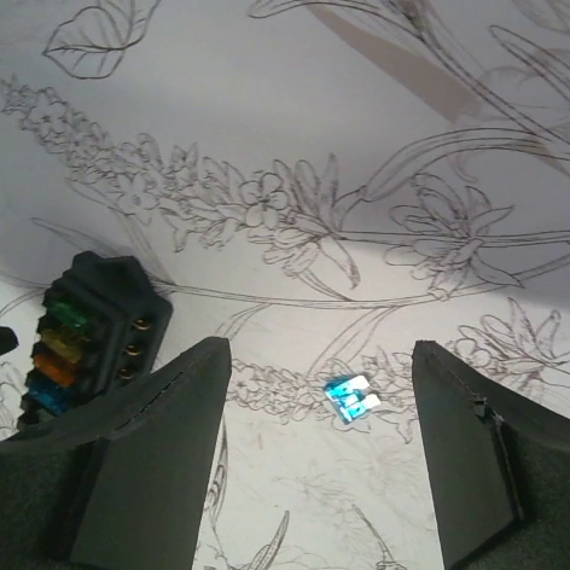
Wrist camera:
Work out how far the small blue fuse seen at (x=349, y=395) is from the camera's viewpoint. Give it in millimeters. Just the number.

200

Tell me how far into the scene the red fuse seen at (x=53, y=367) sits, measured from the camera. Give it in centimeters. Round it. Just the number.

20

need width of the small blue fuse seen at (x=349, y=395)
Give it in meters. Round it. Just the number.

0.02

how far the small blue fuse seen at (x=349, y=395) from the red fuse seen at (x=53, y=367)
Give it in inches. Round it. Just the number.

5

